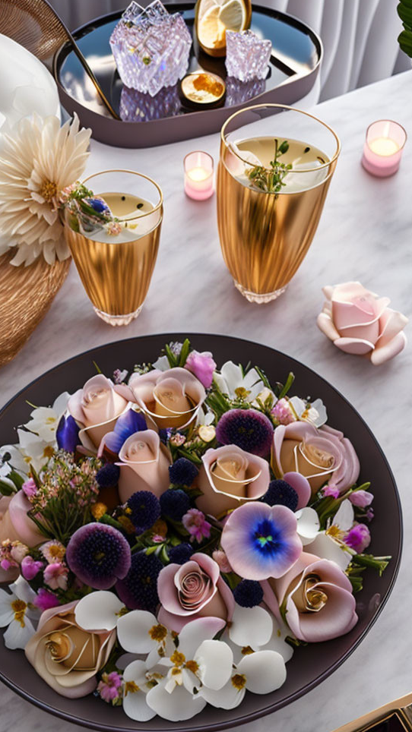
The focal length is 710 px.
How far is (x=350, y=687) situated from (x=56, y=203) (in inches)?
16.2

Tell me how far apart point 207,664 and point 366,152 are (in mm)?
564

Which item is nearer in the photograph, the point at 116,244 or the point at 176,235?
the point at 116,244

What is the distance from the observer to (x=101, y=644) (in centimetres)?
42

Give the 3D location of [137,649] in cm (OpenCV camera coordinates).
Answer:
(-4, 17, 42)

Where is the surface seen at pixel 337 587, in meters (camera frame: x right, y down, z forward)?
(0.08, 0.13, 0.42)

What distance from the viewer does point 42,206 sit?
55 centimetres

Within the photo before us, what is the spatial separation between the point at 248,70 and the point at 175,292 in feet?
1.05

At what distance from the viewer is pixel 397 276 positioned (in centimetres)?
70

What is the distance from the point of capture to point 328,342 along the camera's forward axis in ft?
2.12

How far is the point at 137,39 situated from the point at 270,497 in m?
0.57

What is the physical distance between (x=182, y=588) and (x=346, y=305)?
317 millimetres

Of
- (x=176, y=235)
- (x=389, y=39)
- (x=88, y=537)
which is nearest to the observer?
(x=88, y=537)

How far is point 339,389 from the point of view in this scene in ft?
2.03

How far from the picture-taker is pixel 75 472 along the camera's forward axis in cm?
45

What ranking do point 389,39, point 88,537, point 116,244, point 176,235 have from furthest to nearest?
point 389,39
point 176,235
point 116,244
point 88,537

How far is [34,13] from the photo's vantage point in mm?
786

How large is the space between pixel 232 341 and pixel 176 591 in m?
0.22

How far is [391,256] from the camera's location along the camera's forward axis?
710 mm

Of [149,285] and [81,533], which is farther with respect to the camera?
[149,285]

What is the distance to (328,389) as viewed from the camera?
0.54 meters

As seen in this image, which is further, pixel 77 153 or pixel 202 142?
pixel 202 142

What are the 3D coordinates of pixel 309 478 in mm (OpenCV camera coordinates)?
(68, 75, 466)
